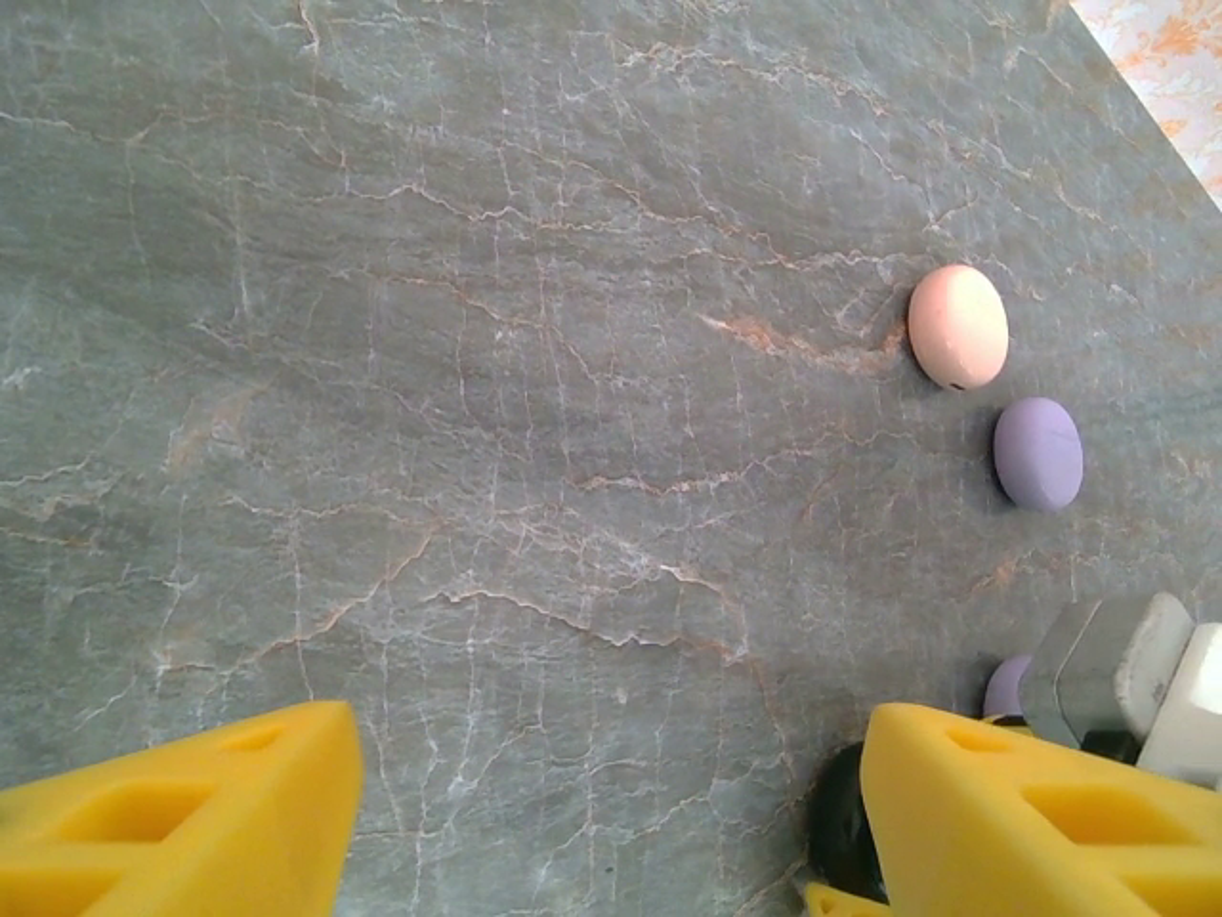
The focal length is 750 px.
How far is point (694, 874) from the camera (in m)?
0.208
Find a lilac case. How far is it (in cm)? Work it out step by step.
Pixel: (1037, 453)
Edges: (1038, 398), (1038, 511)
Size in pixels = 511 - 398 = 113 px
Real size ≈ 4.8 cm
Distance = focal length × real size / size in pixels = 750 × 4.8 / 113 = 31.9 cm
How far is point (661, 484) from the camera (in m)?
0.218
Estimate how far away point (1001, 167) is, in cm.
35.8
